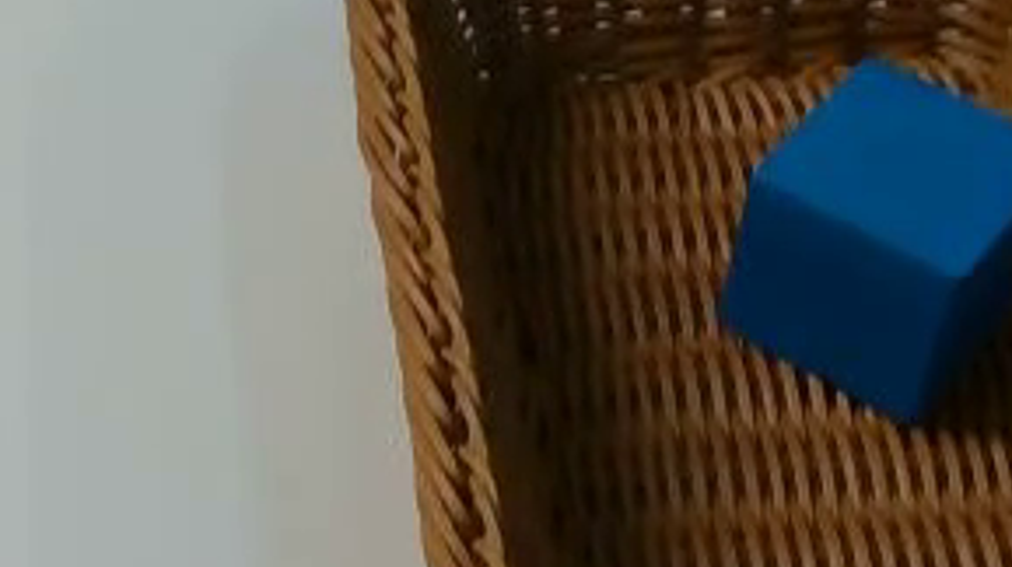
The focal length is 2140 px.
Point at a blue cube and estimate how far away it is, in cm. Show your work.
Pixel: (887, 236)
Edge pixels: (815, 372), (952, 96)
Size in pixels = √((952 − 815)² + (372 − 96)²) = 308 px
True size ≈ 6.8 cm
Depth = focal length × true size ÷ size in pixels = 2140 × 6.8 ÷ 308 = 47.2 cm
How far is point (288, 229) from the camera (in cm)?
55.5
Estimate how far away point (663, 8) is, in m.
0.565
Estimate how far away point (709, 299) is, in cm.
52.3
